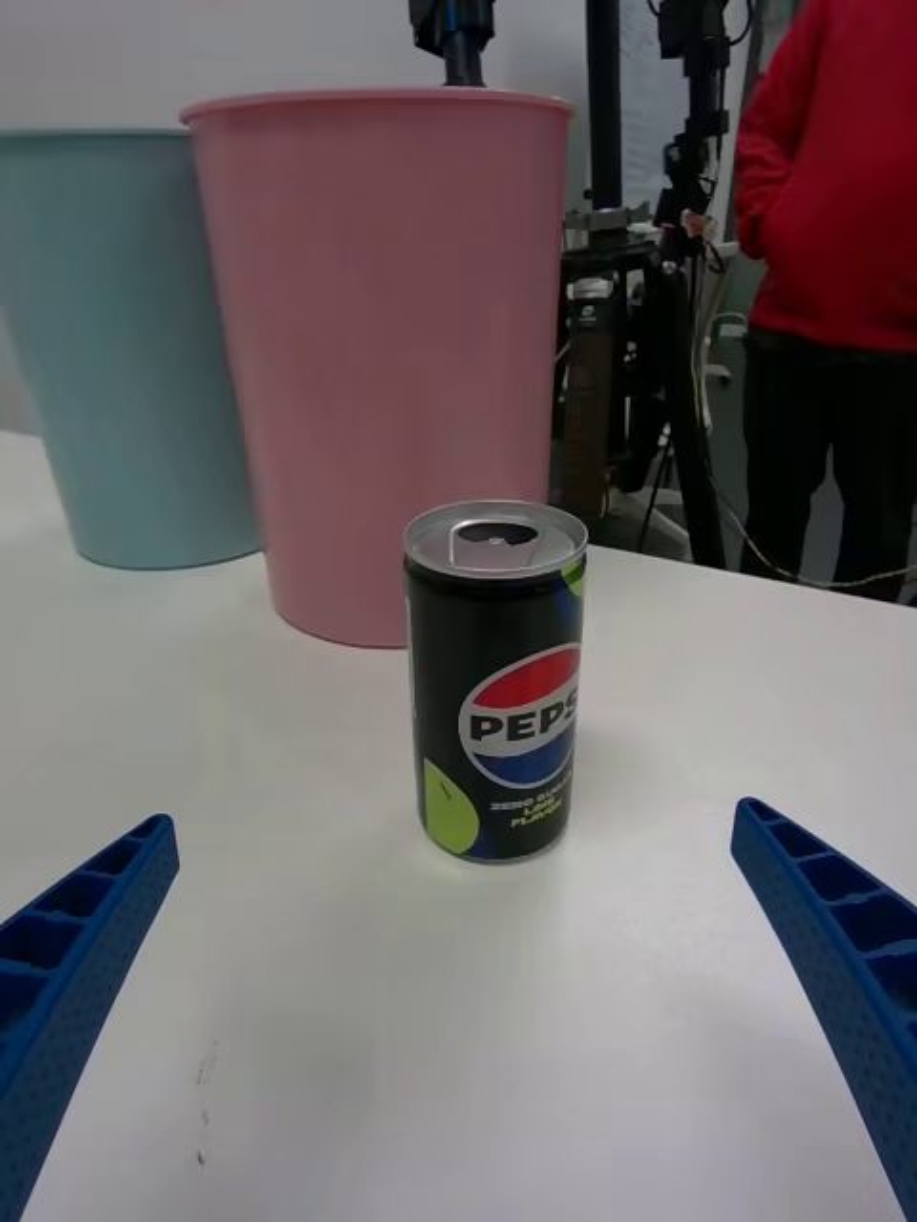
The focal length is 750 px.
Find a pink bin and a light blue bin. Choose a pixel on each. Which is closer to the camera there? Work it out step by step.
Pink bin: at (386, 308), depth ≈ 28.0 cm
Light blue bin: at (106, 291), depth ≈ 36.3 cm
Compare the depths: 28.0 < 36.3
Closer: pink bin
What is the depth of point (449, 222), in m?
0.269
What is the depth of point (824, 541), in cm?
227.0
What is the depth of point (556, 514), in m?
0.224
